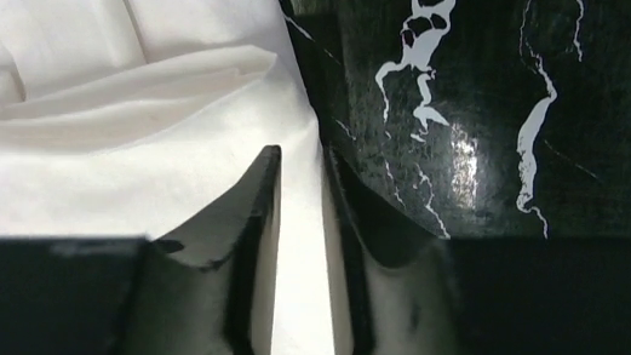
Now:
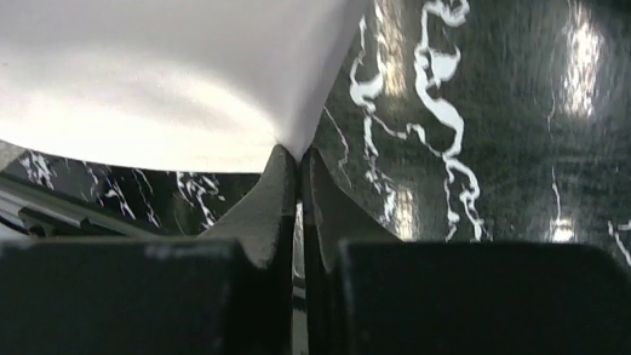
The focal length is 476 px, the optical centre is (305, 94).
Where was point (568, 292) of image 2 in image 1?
on the gripper
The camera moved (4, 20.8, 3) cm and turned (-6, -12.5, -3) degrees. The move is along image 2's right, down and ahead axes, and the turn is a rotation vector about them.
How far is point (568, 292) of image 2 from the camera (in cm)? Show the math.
Same point in image 1: it moves with the camera, so can't triangulate
Depth ≈ 3.2 cm
